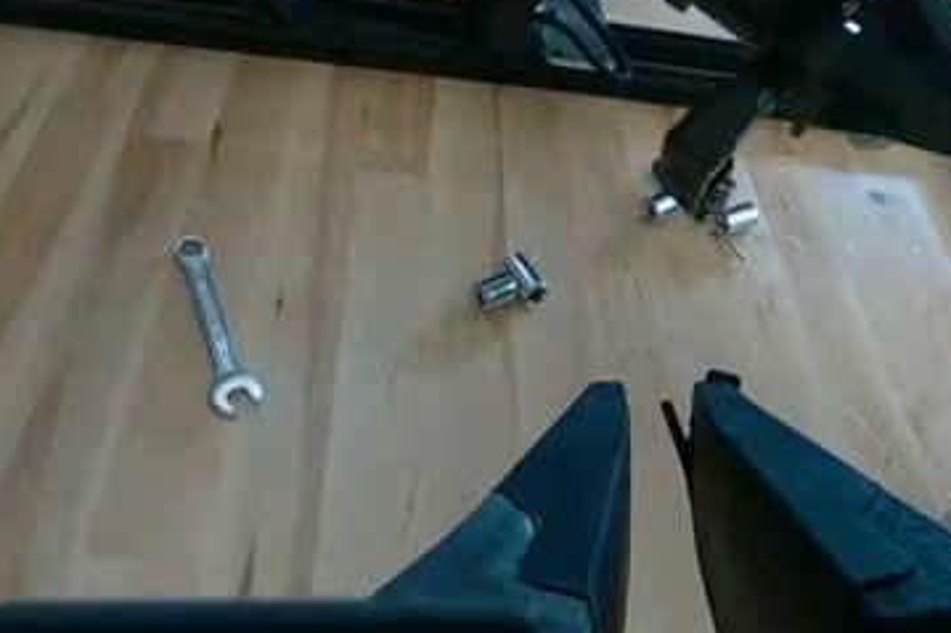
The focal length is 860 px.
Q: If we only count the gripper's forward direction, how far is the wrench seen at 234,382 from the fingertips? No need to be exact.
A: 25cm.
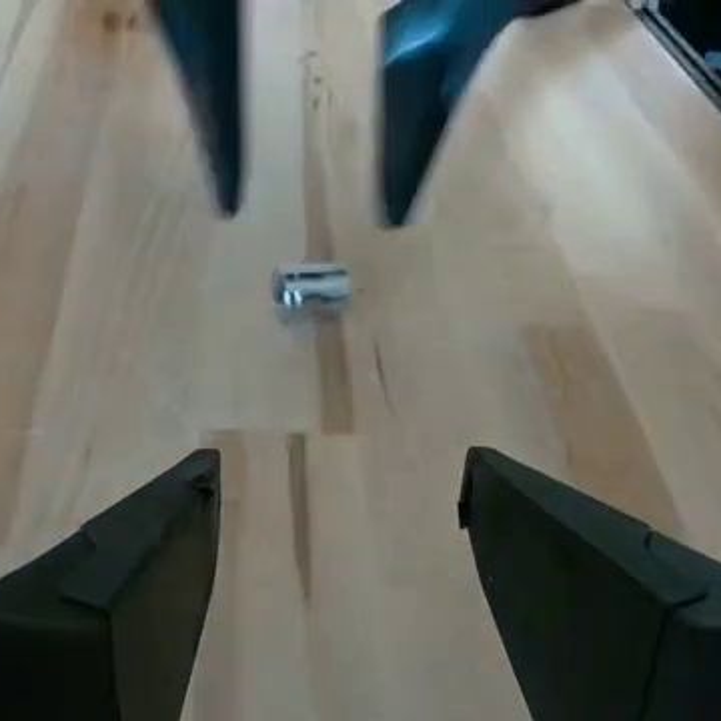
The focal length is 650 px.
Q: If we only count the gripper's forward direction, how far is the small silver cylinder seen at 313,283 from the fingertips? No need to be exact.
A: 11cm.
